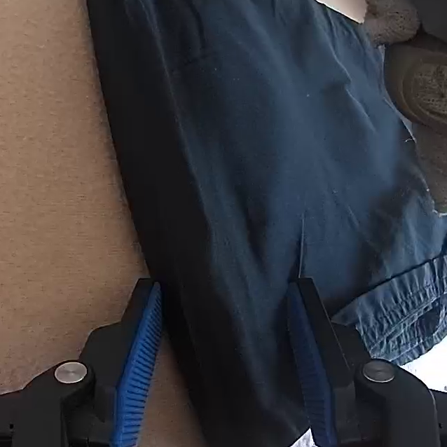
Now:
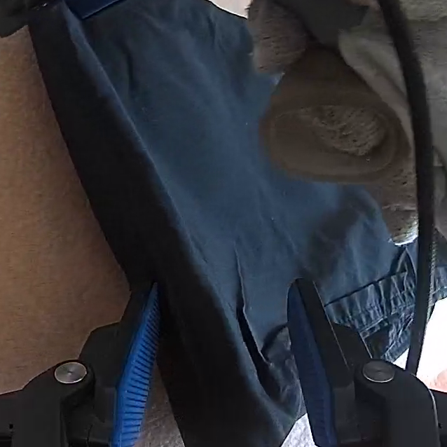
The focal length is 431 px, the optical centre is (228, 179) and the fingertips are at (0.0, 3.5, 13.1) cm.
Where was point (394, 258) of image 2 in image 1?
[445, 238]
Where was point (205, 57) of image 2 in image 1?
[267, 26]
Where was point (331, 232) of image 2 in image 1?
[389, 209]
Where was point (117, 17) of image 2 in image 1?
out of view
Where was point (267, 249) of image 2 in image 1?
[331, 224]
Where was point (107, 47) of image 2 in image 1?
[174, 1]
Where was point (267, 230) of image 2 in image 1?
[330, 204]
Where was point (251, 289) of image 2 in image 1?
[312, 267]
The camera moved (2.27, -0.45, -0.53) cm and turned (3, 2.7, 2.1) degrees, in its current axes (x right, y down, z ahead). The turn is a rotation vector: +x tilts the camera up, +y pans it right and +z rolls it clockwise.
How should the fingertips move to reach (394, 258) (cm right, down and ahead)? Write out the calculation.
Same point in image 1: (445, 238)
Lens distortion: too large to triangulate
Estimated depth ≈ 26.6 cm
Right of the camera ≈ 11.0 cm
Down from the camera ≈ 5.3 cm
Offset = (right, down, depth) − fingertips = (11.0, 5.3, 26.6) − (0.0, 3.5, 13.1) = (11.0, 1.8, 13.5) cm
Would the fingertips close on that exact spot? no
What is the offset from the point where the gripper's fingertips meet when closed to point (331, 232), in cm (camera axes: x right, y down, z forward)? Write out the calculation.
Same point in image 1: (389, 209)
Lens distortion: too large to triangulate
Estimated depth ≈ 24.0 cm
Right of the camera ≈ 5.9 cm
Down from the camera ≈ 3.1 cm
Offset = (right, down, depth) − fingertips = (5.9, 3.1, 24.0) − (0.0, 3.5, 13.1) = (5.9, -0.4, 10.9) cm
Would the fingertips close on that exact spot? no
